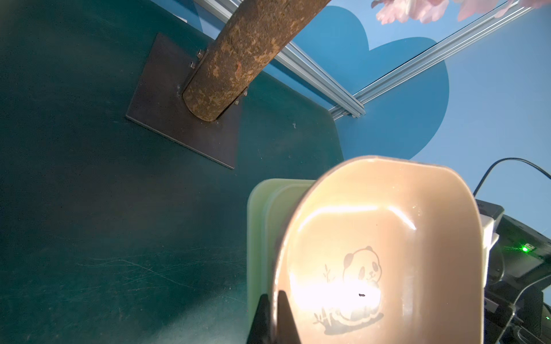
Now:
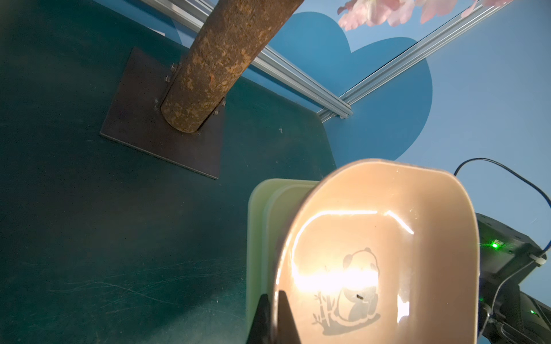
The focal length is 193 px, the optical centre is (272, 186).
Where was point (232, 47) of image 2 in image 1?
[263, 35]
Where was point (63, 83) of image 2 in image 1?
[92, 64]
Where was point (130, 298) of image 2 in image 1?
[150, 278]
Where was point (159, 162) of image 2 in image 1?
[180, 148]
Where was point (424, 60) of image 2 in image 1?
[443, 62]
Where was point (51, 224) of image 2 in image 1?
[80, 200]
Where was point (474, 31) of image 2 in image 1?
[497, 34]
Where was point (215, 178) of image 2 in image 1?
[231, 168]
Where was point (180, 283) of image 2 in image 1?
[196, 267]
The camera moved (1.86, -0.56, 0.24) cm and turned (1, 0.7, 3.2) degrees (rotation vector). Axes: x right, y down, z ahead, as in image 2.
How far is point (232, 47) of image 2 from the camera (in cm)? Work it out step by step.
In image 1: (263, 35)
Lens distortion: small, but non-square pixels can throw off triangulation
Depth ~ 17.1 cm
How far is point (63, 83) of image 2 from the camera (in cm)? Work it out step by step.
In image 1: (92, 64)
Lens distortion: small, but non-square pixels can throw off triangulation
Depth ~ 19.2 cm
